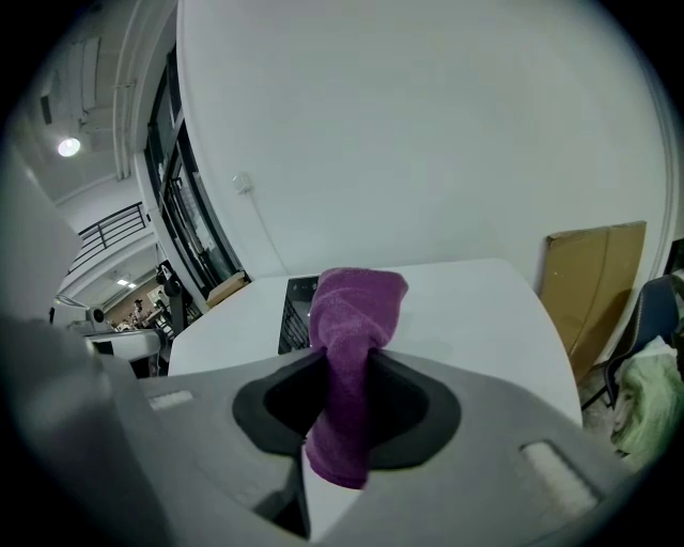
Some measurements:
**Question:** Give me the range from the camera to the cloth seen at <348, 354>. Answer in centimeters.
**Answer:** 9.2 cm

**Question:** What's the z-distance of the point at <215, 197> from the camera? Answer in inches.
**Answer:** 31.5 in

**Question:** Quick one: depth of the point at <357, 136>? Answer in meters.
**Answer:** 0.405 m

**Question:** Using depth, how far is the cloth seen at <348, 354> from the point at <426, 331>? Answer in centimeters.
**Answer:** 16.0 cm

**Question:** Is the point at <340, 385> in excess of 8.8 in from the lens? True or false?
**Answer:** False

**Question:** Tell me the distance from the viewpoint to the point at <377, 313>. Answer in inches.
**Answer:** 4.2 in

